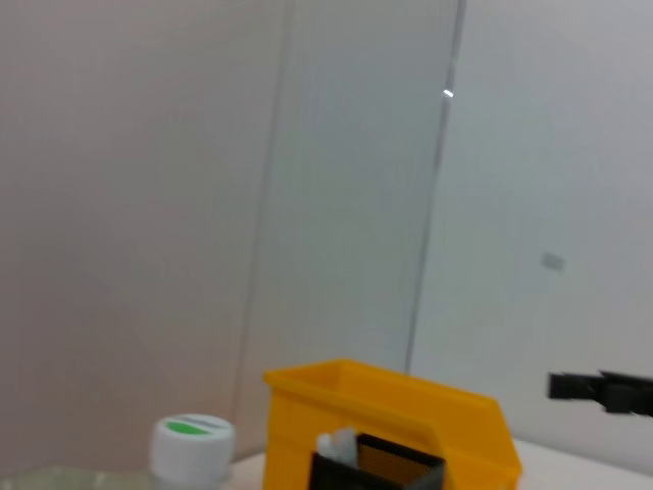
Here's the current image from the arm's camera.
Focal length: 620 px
How far away from the viewer does the grey panelled wall at (356,203) sit? Give it in millimeters. Digits only.
821

What's the z-distance of the trash can at (388,424) from the camera? Give it in millimeters. Digits only.
519

Going by depth from the camera, is pixel (182,72) the nearer one relative to pixel (566,90)?
yes

